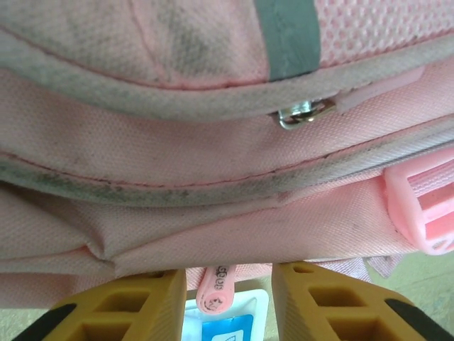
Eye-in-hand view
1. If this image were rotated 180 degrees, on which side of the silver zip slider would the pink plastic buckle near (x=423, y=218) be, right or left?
left
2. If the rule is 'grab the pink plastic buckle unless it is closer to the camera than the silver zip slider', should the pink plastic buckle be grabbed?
yes
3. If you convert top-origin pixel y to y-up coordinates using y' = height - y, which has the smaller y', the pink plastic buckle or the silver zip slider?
the pink plastic buckle
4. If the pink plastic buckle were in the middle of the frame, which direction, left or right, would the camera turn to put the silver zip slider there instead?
left
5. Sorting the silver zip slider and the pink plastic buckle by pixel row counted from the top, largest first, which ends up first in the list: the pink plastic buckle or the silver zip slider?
the pink plastic buckle
